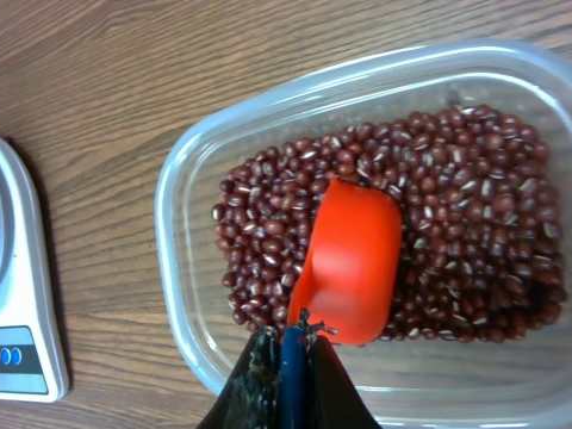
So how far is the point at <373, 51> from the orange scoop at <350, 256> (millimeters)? 114 mm
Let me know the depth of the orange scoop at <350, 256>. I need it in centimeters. 13.4 cm
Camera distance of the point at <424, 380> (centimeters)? 18.6 cm
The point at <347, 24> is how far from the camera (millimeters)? 196 mm
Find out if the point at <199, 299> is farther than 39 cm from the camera no
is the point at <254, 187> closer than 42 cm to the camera yes
